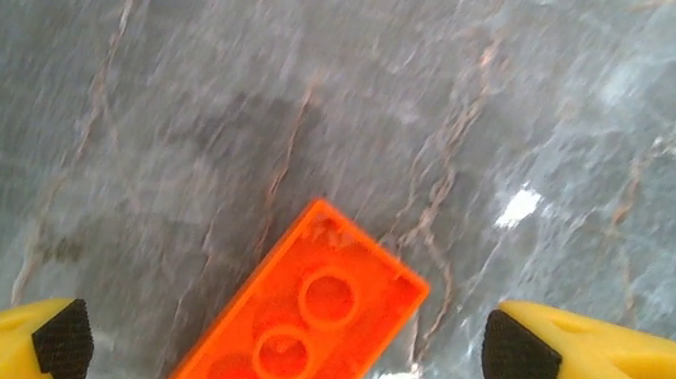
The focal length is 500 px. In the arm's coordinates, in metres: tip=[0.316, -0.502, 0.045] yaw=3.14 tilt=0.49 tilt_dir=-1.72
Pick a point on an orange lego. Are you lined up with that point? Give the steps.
Orange lego: pixel (330, 298)
Spot straight below the gripper: (281, 299)
Offset right in the picture ≈ 0.011 m
Offset up in the picture ≈ 0.000 m
Picture right, in the arm's axes = (cos(yaw), sin(yaw)) = (cos(3.14), sin(3.14)) = (-1.000, 0.002)
Picture up, in the arm's axes = (-sin(yaw), cos(yaw)) = (-0.002, -1.000)
Move = offset right * picture right + offset up * picture up = 0.011 * (-1.000, 0.002) + 0.000 * (-0.002, -1.000) = (-0.011, 0.000) m
Target = tip + move = (0.316, -0.502) + (-0.011, 0.000) = (0.305, -0.502) m
Length of the move = sqrt((-0.011)^2 + 0.000^2) = 0.011 m
Lined up (within 0.02 m)? 0.011 < 0.02, so yes
